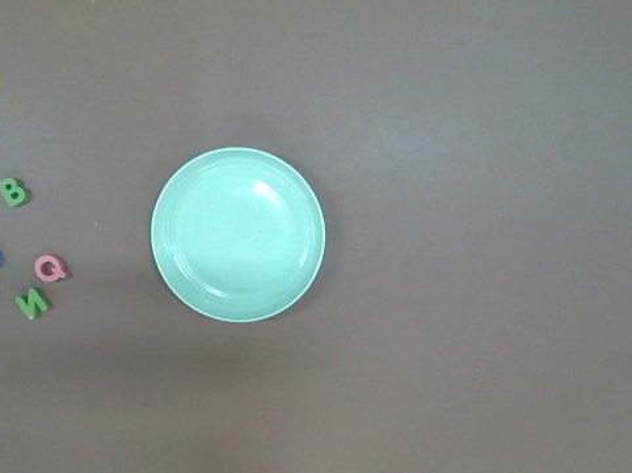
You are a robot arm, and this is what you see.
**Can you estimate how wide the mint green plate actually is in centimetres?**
19.7 centimeters

